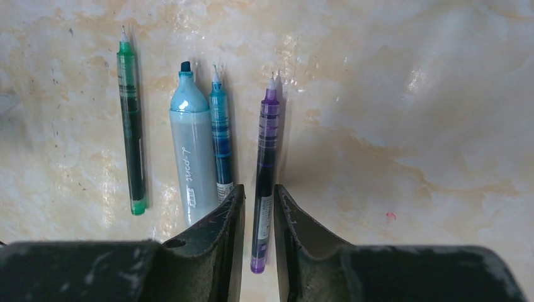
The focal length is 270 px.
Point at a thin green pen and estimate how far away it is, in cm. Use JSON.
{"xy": [126, 67], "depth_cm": 15.3}
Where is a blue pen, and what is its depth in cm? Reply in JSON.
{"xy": [217, 95], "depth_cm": 13.9}
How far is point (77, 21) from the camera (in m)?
0.161
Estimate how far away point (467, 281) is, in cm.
3.2
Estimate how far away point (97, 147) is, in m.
0.195
